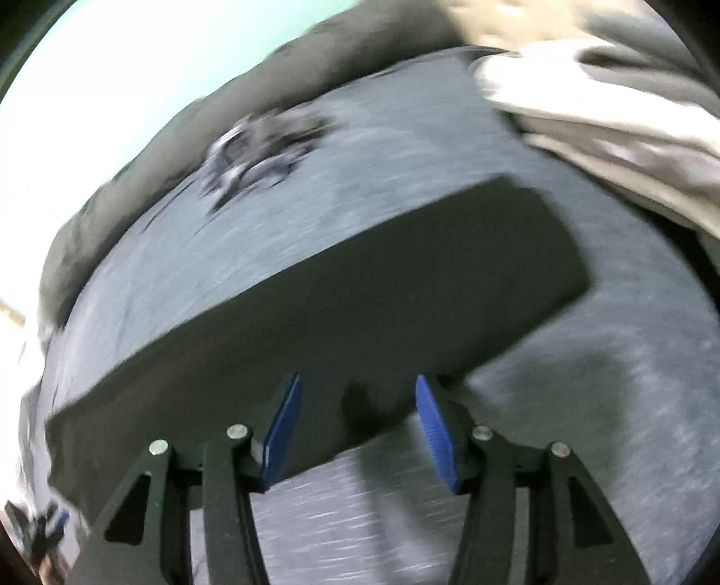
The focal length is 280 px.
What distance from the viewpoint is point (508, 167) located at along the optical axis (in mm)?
205

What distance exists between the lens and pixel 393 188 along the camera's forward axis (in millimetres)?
248

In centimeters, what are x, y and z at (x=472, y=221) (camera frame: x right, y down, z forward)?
(7.9, -5.8, 17.5)

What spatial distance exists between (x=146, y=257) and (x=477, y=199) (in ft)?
1.985

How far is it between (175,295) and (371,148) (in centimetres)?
32.4

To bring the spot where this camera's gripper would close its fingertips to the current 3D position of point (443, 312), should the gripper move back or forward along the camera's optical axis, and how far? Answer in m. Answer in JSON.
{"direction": "forward", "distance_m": 0.026}

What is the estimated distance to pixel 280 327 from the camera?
19.1cm

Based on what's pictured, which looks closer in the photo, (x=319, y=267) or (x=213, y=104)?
(x=319, y=267)

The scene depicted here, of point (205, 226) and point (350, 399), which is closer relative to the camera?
point (350, 399)

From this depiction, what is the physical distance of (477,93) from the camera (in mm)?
312

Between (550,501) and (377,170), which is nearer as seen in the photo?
(550,501)

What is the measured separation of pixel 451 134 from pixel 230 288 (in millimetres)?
306

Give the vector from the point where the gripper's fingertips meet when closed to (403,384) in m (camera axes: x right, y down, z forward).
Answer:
(0.024, 0.008, 0.018)

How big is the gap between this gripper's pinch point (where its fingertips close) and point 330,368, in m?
0.040

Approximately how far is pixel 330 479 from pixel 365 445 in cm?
3.0

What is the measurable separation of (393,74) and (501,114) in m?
0.410

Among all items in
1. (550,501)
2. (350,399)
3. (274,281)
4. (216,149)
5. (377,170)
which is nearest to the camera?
(550,501)

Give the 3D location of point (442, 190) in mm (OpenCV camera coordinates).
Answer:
(74, -101, 221)

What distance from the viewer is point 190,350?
0.220 meters

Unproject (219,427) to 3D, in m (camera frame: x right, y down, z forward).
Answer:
(-0.104, 0.092, 0.172)

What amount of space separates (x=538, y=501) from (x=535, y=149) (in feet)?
0.964

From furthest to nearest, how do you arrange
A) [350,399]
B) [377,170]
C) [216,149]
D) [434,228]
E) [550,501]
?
1. [216,149]
2. [377,170]
3. [434,228]
4. [350,399]
5. [550,501]

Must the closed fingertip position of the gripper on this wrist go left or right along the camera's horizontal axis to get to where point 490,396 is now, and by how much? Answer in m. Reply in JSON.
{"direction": "right", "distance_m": 0.068}

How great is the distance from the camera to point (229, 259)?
29.7 cm

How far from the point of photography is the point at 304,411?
0.518 feet

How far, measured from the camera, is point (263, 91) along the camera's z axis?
0.522m

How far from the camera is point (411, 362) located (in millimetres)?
151
